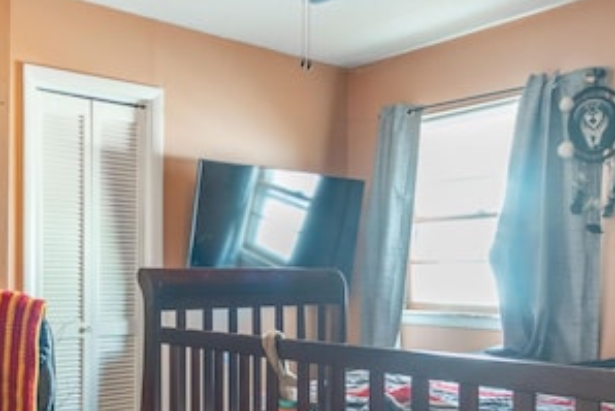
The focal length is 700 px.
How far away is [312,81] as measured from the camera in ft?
13.7

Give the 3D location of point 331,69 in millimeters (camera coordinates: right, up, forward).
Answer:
(117, 795, 4306)

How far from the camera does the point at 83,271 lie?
3.09 metres

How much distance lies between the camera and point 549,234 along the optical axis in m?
3.40

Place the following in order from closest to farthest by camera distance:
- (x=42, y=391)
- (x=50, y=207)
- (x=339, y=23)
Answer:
(x=42, y=391)
(x=50, y=207)
(x=339, y=23)

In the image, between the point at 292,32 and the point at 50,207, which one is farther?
the point at 292,32

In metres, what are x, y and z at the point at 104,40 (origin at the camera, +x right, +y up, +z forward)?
(-0.95, 0.76, 3.21)

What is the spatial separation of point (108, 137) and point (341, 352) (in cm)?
234

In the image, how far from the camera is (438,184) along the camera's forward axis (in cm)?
401

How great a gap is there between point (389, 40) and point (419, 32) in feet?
0.58

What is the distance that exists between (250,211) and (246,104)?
0.62 m

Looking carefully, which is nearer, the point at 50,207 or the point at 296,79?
the point at 50,207

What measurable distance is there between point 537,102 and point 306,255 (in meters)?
1.31

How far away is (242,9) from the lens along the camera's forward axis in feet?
11.0

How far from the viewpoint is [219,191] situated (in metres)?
3.45

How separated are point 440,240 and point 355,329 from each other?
0.71m

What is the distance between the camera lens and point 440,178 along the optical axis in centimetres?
400

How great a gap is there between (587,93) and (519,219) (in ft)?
2.00

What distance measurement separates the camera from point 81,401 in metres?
3.04

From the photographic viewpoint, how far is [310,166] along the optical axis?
4.10 m

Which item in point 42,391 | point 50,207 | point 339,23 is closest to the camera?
point 42,391

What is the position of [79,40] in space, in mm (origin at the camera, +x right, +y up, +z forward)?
(-1036, 748, 3118)

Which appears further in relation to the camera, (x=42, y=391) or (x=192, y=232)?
(x=192, y=232)
